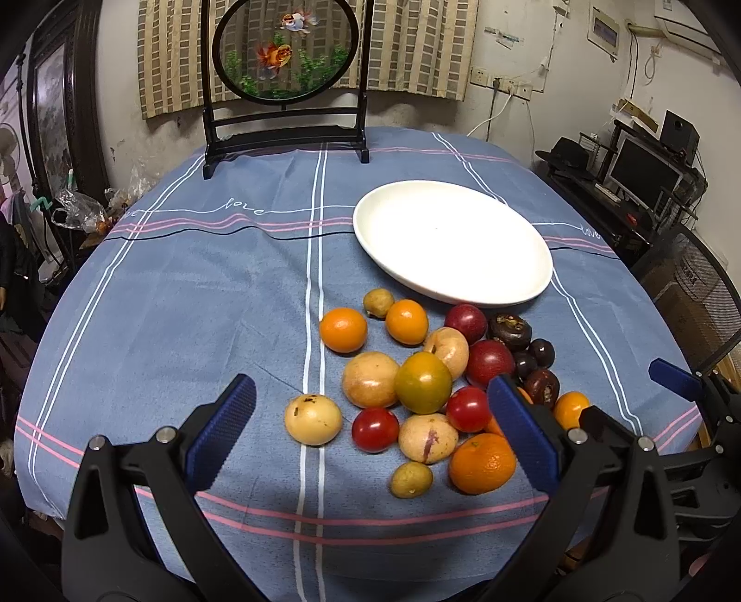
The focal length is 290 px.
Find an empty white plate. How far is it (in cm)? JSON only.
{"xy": [454, 241], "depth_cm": 35.4}
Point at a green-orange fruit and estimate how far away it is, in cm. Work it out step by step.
Location: (423, 381)
Edges: (404, 406), (442, 361)
Apparent span = √((442 - 404)² + (406 - 361)²) = 59 px
Real span ≈ 3.8 cm
Distance from the camera = focal length × real span / apparent span = 290 × 3.8 / 59 = 18.7 cm
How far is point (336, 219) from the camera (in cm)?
37.0
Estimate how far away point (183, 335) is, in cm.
22.8
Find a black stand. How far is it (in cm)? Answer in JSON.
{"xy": [285, 93], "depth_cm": 46.7}
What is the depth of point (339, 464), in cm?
16.9
